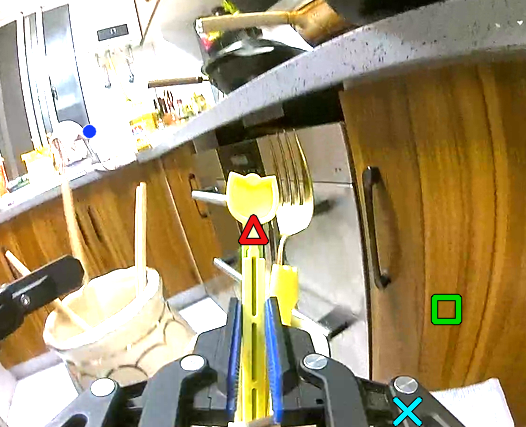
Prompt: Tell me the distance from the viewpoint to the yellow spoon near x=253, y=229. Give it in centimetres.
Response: 14.2 cm

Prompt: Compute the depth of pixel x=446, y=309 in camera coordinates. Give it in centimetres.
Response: 26.4 cm

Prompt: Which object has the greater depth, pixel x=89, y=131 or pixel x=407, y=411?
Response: pixel x=89, y=131

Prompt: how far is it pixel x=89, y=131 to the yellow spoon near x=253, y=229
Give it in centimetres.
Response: 170.8 cm

